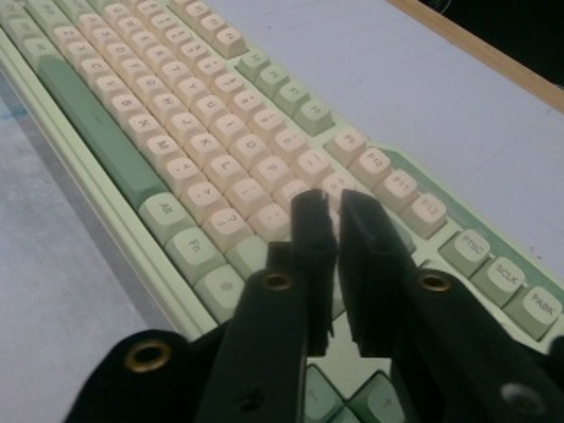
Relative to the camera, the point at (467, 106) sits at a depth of 13 inches.
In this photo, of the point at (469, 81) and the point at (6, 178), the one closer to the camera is the point at (6, 178).
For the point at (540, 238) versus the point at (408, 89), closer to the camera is the point at (540, 238).
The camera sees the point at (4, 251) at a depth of 7 inches.
